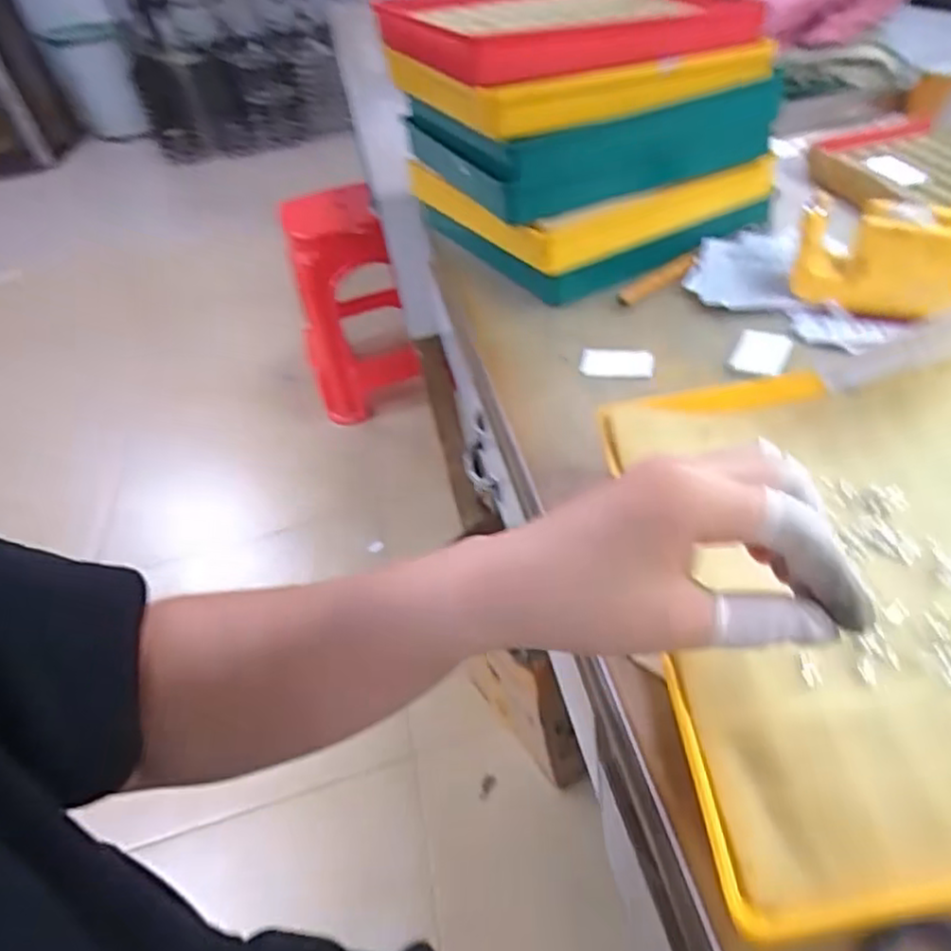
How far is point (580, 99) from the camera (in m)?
0.609
